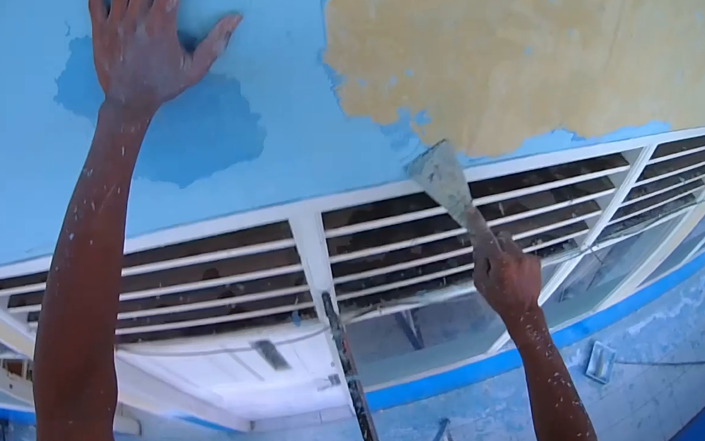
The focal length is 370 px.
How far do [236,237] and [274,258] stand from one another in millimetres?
107

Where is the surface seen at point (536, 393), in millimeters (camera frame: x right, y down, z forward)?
(245, 229, 405)

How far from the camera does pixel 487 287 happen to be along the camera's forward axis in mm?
468

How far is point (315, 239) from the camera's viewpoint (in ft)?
1.970

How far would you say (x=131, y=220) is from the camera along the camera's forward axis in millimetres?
451

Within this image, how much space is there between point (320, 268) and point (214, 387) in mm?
1452

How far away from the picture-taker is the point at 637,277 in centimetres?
167.5

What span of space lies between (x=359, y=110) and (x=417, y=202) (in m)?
0.264

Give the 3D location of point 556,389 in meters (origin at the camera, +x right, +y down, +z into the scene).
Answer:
(0.262, 0.217, 0.383)

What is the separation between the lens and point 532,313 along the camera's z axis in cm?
44.8

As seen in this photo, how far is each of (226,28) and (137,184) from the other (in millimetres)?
248

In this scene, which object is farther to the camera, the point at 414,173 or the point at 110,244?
the point at 414,173

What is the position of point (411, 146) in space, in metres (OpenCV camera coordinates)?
(0.077, -0.096, 0.468)

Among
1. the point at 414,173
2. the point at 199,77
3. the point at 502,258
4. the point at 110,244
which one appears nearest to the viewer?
the point at 110,244

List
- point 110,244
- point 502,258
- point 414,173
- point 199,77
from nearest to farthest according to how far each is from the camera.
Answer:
point 110,244, point 199,77, point 502,258, point 414,173

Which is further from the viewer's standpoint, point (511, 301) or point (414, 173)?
point (414, 173)

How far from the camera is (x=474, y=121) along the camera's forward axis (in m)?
0.456

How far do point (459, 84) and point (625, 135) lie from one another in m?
0.455

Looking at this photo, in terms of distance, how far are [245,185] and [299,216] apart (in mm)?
109

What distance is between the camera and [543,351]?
1.364 feet

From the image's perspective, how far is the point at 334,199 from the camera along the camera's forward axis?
53.2 centimetres

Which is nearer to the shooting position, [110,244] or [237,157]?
[110,244]

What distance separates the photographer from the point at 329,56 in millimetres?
343
